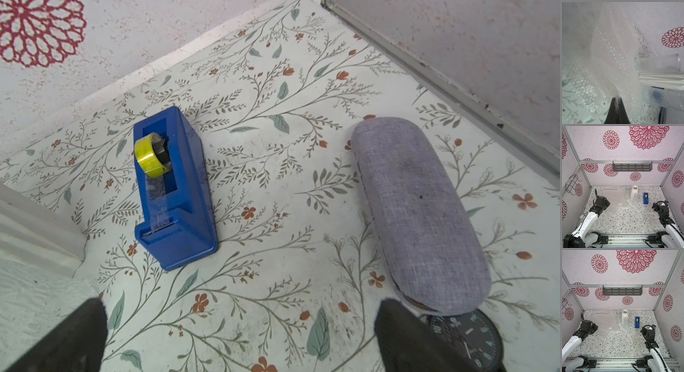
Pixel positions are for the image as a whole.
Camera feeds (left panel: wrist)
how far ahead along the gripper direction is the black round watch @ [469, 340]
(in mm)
52mm

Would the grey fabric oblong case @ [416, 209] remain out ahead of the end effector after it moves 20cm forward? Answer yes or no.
No

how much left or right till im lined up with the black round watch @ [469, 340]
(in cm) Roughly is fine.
14cm to the right

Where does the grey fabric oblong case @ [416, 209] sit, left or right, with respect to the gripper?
Right

